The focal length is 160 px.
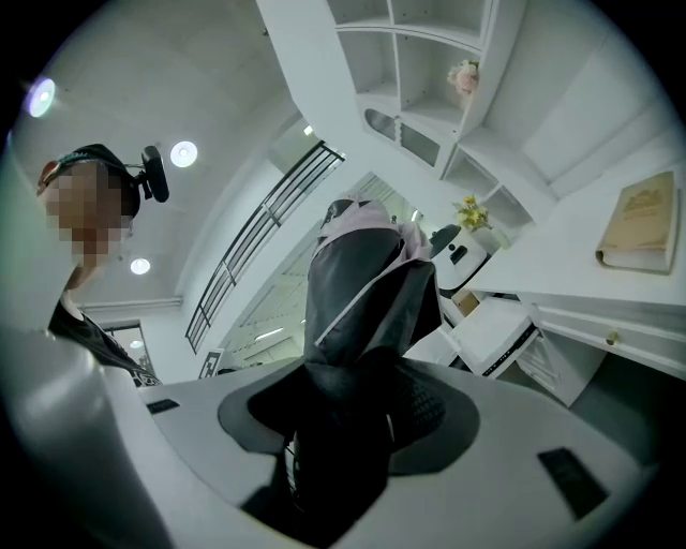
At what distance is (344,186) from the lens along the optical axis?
7.391 ft

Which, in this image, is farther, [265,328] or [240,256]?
[265,328]

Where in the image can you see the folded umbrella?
(364, 284)

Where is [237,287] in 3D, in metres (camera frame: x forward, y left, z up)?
(2.782, 2.056, -0.236)

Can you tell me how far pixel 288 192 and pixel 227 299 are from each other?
2445 millimetres

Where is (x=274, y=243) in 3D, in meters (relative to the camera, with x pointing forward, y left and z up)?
(2.554, 1.158, 0.530)

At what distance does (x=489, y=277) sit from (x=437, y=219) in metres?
1.362

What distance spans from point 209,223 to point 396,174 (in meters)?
4.421

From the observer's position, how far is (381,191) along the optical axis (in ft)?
10.855

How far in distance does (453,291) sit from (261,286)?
2.749m

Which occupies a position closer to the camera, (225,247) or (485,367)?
(485,367)

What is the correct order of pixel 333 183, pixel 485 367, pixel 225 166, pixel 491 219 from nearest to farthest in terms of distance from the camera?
pixel 485 367 → pixel 491 219 → pixel 333 183 → pixel 225 166

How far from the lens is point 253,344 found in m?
4.586

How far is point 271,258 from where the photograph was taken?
2.566 metres

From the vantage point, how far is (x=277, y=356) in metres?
5.505

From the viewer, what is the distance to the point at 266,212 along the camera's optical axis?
9.277 feet

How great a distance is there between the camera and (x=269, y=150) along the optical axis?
3167 millimetres

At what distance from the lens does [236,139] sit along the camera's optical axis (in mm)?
2501
